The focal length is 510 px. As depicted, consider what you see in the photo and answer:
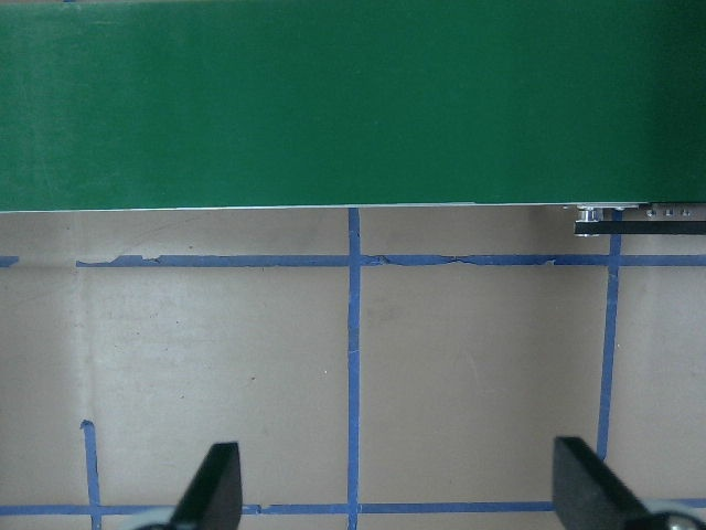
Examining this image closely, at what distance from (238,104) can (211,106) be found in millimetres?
20

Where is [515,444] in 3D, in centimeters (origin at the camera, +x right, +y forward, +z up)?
(15.4, 49.2, -17.2)

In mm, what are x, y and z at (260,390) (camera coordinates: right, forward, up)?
(-88, 480, -117)

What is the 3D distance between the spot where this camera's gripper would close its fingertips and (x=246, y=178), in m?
0.269

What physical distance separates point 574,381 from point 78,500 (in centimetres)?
48.7

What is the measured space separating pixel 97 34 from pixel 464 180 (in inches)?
11.31

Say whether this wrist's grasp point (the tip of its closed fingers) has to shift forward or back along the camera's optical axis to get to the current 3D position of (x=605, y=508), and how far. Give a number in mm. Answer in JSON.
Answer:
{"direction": "back", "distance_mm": 46}

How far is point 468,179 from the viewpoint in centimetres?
38.4

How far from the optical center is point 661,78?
378 mm

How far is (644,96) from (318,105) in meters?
0.242

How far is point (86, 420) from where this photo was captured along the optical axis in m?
0.481

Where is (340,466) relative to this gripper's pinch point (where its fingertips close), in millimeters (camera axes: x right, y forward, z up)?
(-26, 331, -135)

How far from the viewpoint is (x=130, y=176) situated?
1.245ft

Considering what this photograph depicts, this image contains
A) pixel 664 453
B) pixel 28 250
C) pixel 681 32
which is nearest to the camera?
pixel 681 32

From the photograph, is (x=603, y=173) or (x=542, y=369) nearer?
(x=603, y=173)

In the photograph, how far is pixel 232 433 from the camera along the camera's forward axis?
486 millimetres

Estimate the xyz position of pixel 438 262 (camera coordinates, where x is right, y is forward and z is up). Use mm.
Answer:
(76, 467, 3)

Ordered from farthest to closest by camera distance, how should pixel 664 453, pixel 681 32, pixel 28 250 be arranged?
pixel 664 453
pixel 28 250
pixel 681 32

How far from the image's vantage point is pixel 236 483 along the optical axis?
5.54 inches

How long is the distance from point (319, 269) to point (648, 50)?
0.310 meters

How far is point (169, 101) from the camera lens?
1.229ft

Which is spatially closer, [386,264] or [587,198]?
[587,198]

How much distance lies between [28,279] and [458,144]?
0.393 metres

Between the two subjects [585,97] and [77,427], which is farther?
[77,427]

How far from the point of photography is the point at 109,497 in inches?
19.36

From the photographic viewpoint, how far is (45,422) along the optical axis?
480 mm

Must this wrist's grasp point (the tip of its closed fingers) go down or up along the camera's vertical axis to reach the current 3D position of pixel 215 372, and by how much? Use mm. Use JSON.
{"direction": "down", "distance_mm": 42}
